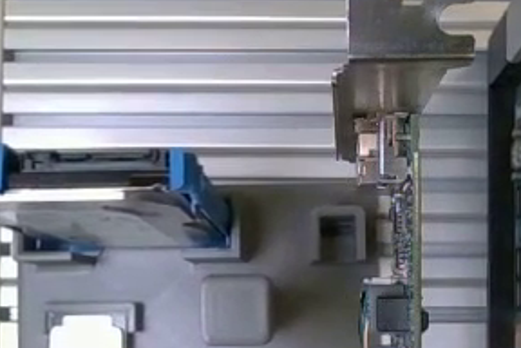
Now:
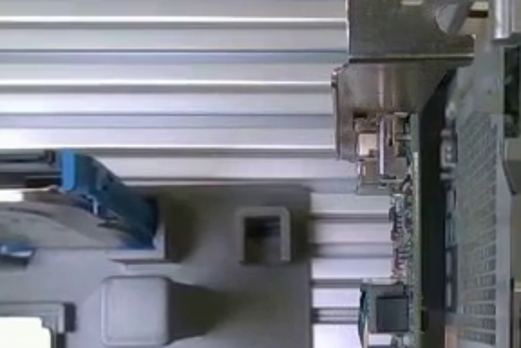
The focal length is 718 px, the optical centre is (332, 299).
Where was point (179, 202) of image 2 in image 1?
[250, 201]
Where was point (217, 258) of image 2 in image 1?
[288, 257]
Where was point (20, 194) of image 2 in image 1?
[122, 193]
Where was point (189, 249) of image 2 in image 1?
[257, 248]
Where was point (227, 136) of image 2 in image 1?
[294, 136]
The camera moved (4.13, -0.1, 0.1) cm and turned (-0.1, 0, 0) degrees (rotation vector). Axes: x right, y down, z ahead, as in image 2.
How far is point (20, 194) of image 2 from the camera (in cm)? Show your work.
Same point in image 1: (122, 193)
Lens distortion: small
Corrected for the turn = (122, 193) rotated by (0.1, 0, 0) degrees = (122, 192)
Parallax in x = 122 - 20 = 102 px
Pixels from centre = 122 - 332 = -210 px
Depth = (focal length * move right - pixels from centre * move ahead) / parallax = (718 * 4.13 - (-210) * 0.1) / 102 = (2965.34 - (-21)) / 102 = 2986.34 / 102 = 29.3 cm
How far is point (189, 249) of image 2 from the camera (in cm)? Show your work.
Same point in image 1: (257, 248)
Lens distortion: small
Corrected for the turn = (257, 248) rotated by (0.1, 0, 0) degrees = (257, 247)
Parallax in x = 257 - 189 = 68 px
Pixels from centre = 257 - 332 = -75 px
Depth = (focal length * move right - pixels from centre * move ahead) / parallax = (718 * 4.13 - (-75) * 0.1) / 68 = (2965.34 - (-7.5)) / 68 = 2972.84 / 68 = 43.7 cm
